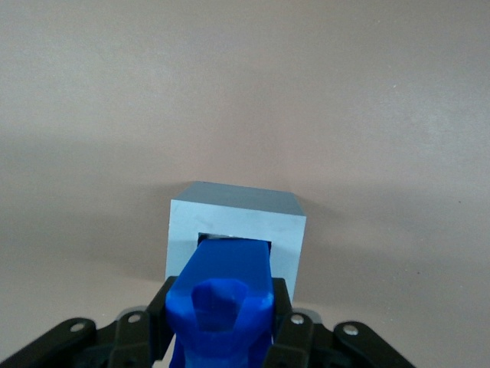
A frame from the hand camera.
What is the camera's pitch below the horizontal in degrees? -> approx. 80 degrees
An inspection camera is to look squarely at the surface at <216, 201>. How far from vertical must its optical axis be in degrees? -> approx. 89 degrees
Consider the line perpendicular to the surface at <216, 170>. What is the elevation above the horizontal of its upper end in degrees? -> approx. 90 degrees
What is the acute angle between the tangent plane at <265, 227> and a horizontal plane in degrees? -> approx. 1 degree
